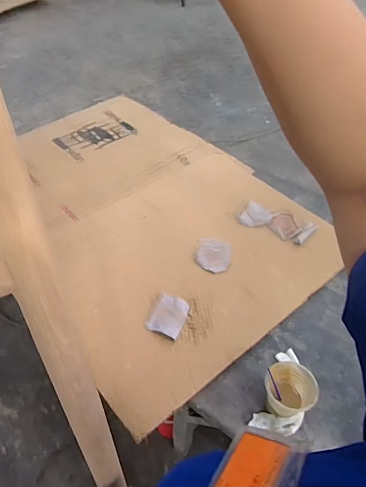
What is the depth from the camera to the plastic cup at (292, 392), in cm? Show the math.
Edge pixels: (290, 361), (290, 416)
True size across the line of sight ~ 13.1 cm
Apparent size = 416 - 361 = 55 px
Focal length ~ 380 px
Distance from the camera = focal length * true size / apparent size = 380 * 13.1 / 55 = 90.5 cm
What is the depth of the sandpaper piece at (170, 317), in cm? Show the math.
Edge pixels: (176, 296), (160, 334)
True size across the line of sight ~ 11.6 cm
Apparent size = sqrt((176 - 160)**2 + (334 - 296)**2) = 41 px
Distance from the camera = focal length * true size / apparent size = 380 * 11.6 / 41 = 107.5 cm
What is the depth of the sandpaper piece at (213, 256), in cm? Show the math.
Edge pixels: (195, 256), (231, 256)
True size across the line of sight ~ 12.1 cm
Apparent size = 231 - 195 = 36 px
Distance from the camera = focal length * true size / apparent size = 380 * 12.1 / 36 = 127.7 cm
